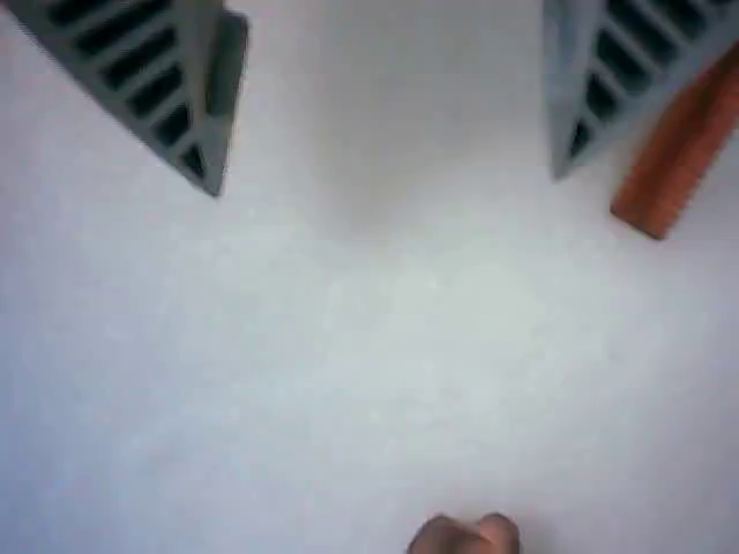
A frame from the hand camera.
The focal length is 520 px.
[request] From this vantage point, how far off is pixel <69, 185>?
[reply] 18.5 cm.
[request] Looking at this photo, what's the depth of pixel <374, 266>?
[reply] 17.4 cm.
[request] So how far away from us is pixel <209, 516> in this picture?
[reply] 17.1 cm.
